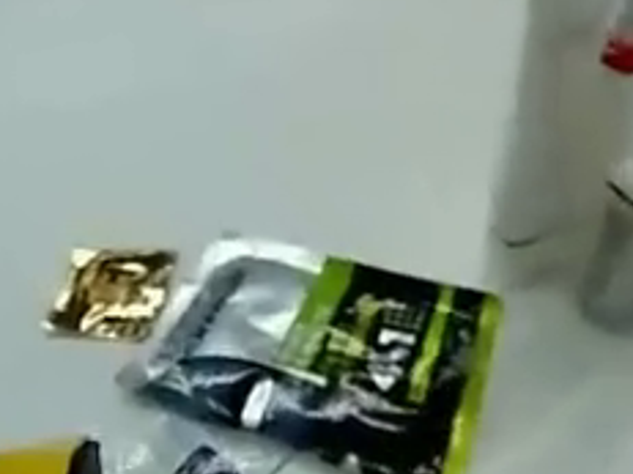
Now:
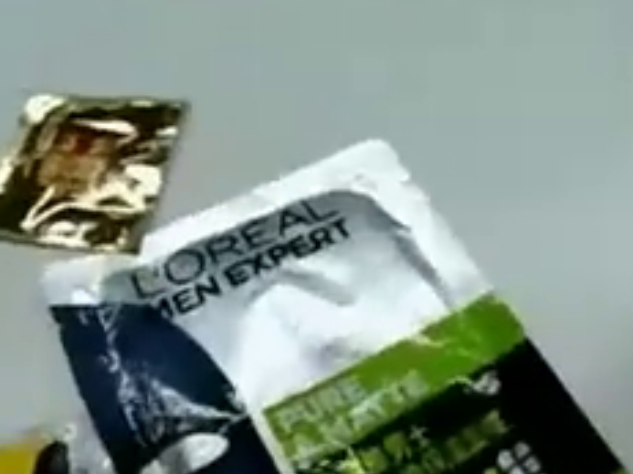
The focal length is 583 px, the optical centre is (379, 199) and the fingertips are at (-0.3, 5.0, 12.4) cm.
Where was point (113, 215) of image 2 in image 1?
[136, 318]
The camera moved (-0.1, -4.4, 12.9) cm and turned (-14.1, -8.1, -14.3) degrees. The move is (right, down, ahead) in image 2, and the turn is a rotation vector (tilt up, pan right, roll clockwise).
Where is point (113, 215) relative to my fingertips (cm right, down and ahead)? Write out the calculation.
In image 1: (136, 318)
Lens distortion: significant, but it mostly cancels in the depth
Without the rotation = (136, 318) rotated by (14.1, 8.1, 14.3) degrees = (226, 122)
Disparity in x = 226 - 113 = 113 px
Pixels from centre = 226 - 379 = -153 px
Depth = (focal length * move right - pixels from centre * move ahead) / disparity = (583 * (-0.1) - (-153) * 12.9) / 113 = (-58.3 - (-1973.7)) / 113 = 1915.4 / 113 = 17.0 cm
Right of the camera: about -8.3 cm
Down from the camera: about 0.5 cm
From the fingertips = (right, down, depth) - fingertips = (-8.3, 0.5, 17.0) - (-0.3, 5.0, 12.4) = (-8.0, -4.5, 4.6) cm
Would the fingertips close on that exact spot? no
